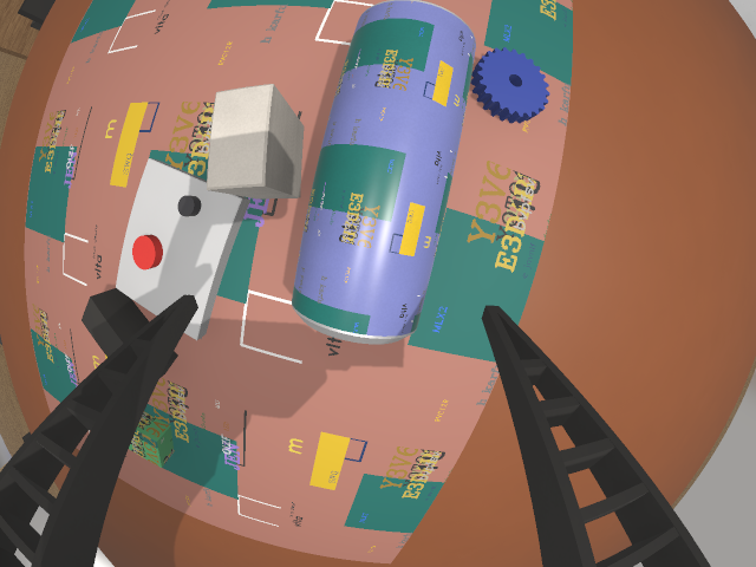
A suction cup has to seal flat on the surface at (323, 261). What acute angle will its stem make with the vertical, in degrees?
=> 32
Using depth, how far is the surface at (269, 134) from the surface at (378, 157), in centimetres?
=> 4
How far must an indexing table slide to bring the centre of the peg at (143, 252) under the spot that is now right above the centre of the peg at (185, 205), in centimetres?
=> 4
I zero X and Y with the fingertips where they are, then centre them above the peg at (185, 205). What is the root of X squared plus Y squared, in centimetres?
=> 9
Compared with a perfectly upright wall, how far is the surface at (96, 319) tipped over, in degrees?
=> 89
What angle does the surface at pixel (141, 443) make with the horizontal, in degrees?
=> 0
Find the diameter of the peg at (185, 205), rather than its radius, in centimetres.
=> 1
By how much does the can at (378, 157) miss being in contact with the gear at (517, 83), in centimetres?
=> 1
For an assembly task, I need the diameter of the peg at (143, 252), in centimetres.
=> 2
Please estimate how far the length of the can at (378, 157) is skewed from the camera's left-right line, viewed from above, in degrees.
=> 78
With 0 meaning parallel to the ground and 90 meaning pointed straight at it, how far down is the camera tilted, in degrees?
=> 79
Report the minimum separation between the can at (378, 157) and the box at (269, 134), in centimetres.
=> 1
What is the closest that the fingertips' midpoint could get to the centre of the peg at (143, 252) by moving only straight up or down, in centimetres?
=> 11
